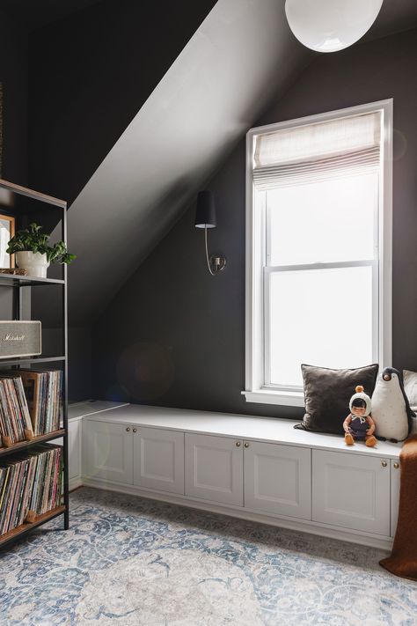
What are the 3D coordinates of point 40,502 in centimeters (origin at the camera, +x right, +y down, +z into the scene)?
(-90, 101, 233)

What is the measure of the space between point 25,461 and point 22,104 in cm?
211

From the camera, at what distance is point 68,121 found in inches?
102

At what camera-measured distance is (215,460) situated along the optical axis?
2670mm

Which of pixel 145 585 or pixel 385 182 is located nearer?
pixel 145 585

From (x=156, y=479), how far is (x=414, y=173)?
252 cm

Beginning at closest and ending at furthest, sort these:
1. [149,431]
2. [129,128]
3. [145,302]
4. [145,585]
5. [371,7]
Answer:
1. [371,7]
2. [145,585]
3. [129,128]
4. [149,431]
5. [145,302]

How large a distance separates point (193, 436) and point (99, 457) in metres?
0.79

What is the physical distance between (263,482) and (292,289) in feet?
4.34

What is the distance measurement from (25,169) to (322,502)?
2.64m

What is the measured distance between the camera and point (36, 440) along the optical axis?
227cm

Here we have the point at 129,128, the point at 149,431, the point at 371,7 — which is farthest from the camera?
the point at 149,431

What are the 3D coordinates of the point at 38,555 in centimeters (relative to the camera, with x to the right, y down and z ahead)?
(-85, 121, 219)

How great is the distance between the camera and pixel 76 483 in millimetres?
3076

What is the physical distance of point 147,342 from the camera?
3566 millimetres

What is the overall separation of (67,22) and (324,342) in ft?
8.42

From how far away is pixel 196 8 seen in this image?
7.16 feet

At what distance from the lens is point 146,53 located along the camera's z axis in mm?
2352

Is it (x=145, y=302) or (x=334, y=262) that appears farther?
(x=145, y=302)

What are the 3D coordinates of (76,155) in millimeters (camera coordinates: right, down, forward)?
(-779, -926, 2570)

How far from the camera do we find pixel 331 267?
297 centimetres

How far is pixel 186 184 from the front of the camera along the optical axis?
3.14 metres
